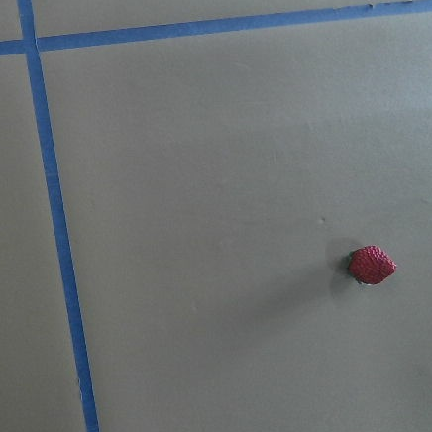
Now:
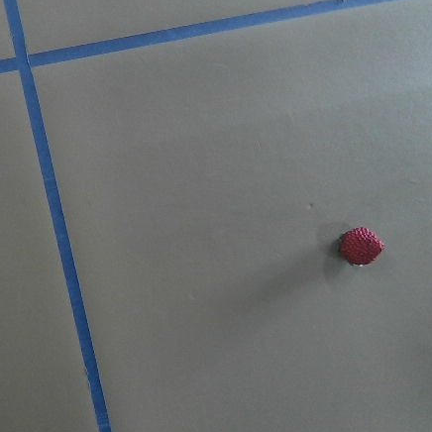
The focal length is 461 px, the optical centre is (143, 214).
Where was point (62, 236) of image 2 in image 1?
[62, 237]
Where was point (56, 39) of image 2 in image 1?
[69, 22]
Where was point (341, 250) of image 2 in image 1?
[350, 267]
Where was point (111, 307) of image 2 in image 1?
[109, 315]
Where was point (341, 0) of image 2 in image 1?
[370, 7]
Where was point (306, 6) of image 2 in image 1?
[334, 10]
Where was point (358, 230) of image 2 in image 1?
[370, 249]
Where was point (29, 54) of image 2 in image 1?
[37, 36]
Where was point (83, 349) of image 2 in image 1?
[77, 357]
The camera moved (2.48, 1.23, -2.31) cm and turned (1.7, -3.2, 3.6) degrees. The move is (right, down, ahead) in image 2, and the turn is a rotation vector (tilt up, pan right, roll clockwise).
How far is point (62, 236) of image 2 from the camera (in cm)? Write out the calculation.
Same point in image 1: (62, 237)
Lens distortion: small
Corrected for the turn = (62, 237) rotated by (-1.7, 3.2, -3.6) degrees = (90, 255)
Parallax in x = 90 - 62 = 28 px
Pixels from centre = 90 - 143 = -53 px
Depth = (focal length * move right - pixels from centre * move ahead) / parallax = (461 * 2.48 - (-53) * (-2.31)) / 28 = (1143.28 - 122.43) / 28 = 1020.85 / 28 = 36.5 cm
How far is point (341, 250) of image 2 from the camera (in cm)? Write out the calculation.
Same point in image 1: (350, 267)
Lens distortion: small
Corrected for the turn = (350, 267) rotated by (-1.7, 3.2, -3.6) degrees = (386, 268)
Parallax in x = 386 - 341 = 45 px
Pixels from centre = 386 - 143 = 243 px
Depth = (focal length * move right - pixels from centre * move ahead) / parallax = (461 * 2.48 - 243 * (-2.31)) / 45 = (1143.28 - (-561.33)) / 45 = 1704.61 / 45 = 37.9 cm
